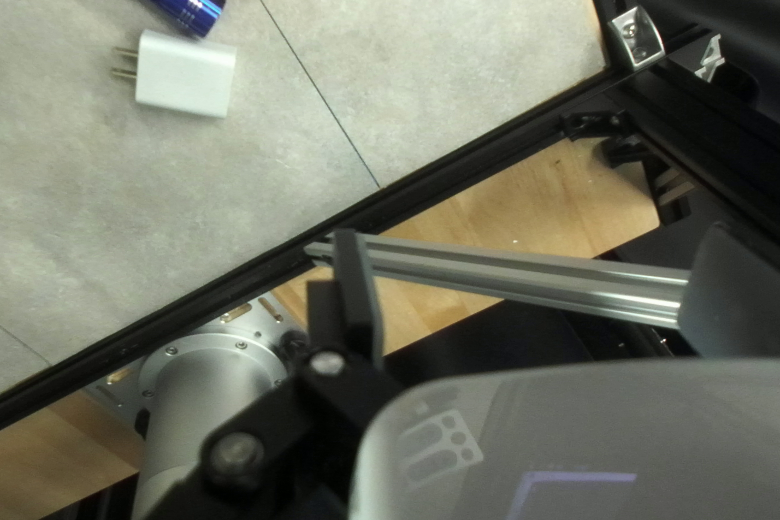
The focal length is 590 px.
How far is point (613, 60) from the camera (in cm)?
36.2
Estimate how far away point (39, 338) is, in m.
0.459
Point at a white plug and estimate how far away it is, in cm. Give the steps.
Position in the image: (185, 67)
Edges: (166, 108), (178, 38)
Size in pixels = sqrt((178 - 166)^2 + (108 - 38)^2) = 71 px
Physical size ≈ 3.9 cm
Depth = focal length * physical size / size in pixels = 590 * 3.9 / 71 = 32.4 cm
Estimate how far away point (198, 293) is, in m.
0.441
